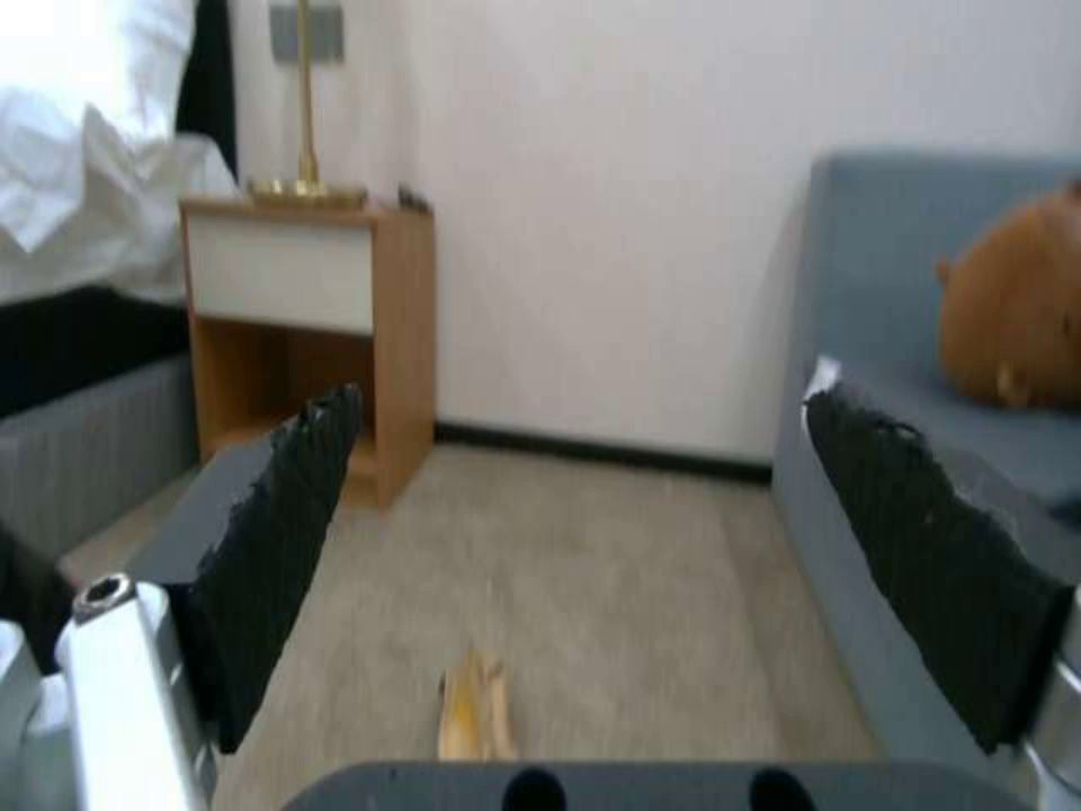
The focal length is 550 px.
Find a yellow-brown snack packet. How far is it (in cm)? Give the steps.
Pixel: (474, 710)
Edges: (441, 703), (509, 703)
Size in pixels = 509 - 441 = 68 px
Real size: about 8.1 cm
Depth = focal length * real size / size in pixels = 550 * 8.1 / 68 = 65.5 cm
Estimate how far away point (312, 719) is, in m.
0.68
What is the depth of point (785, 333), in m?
1.24
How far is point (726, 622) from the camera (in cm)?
88.9
